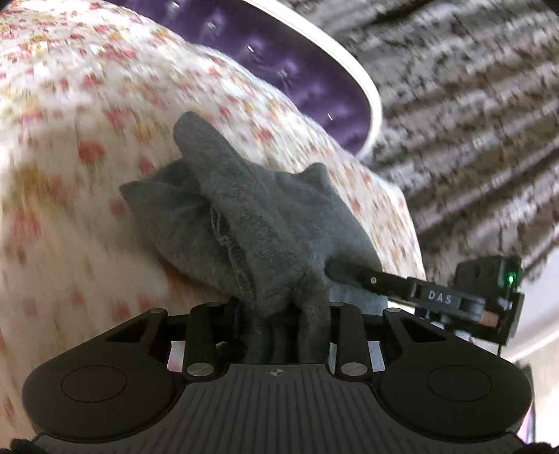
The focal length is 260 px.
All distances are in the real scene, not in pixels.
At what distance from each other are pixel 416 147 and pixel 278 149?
62.7 cm

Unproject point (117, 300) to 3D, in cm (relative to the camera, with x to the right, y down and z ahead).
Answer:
(-9.1, 3.9, 12.7)

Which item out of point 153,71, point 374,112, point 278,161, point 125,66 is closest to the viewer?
point 125,66

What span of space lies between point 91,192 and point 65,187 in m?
0.02

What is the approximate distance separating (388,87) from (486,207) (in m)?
0.52

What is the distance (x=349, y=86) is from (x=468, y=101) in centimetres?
39.1

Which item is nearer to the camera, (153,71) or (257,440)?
(257,440)

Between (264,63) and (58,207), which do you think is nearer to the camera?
(58,207)

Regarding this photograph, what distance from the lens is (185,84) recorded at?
0.28 metres

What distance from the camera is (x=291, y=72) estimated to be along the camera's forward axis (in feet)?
1.59

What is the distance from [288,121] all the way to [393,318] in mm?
444

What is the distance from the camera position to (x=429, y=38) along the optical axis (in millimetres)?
429

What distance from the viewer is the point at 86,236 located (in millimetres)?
126

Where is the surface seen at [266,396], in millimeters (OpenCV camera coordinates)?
(-2, 38, 52)

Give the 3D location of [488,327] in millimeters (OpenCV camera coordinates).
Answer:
(172, 76, 148)

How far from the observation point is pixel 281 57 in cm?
45.4

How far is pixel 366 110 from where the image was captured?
61.8cm

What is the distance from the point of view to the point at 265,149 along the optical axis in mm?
347

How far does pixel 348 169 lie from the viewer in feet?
1.95

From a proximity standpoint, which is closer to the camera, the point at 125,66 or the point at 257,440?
the point at 257,440

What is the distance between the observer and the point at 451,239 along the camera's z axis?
2.470ft

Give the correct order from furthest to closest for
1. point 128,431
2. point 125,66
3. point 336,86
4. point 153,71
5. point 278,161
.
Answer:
point 336,86, point 278,161, point 153,71, point 125,66, point 128,431

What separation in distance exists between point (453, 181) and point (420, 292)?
0.89 m
